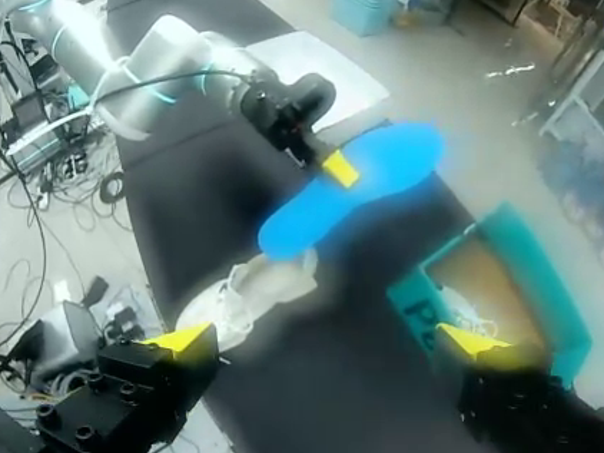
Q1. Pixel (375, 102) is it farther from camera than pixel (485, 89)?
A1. No.

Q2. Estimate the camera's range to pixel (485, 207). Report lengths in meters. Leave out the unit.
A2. 1.65

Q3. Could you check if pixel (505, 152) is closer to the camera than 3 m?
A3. Yes.

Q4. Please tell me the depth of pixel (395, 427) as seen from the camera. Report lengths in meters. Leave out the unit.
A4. 0.46

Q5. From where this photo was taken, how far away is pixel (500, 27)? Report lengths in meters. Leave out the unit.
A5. 3.09

